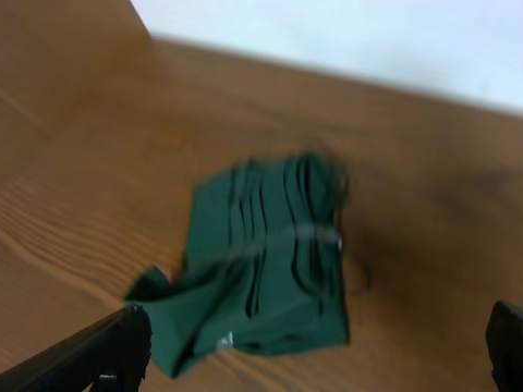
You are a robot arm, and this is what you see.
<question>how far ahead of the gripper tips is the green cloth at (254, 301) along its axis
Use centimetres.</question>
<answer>13.6 cm in the pointing direction.</answer>
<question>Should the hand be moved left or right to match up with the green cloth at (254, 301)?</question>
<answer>Hmm, left.</answer>
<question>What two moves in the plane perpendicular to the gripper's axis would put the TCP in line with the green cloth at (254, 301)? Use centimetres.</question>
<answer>You'd move 4.3 cm left and 11.8 cm down.</answer>
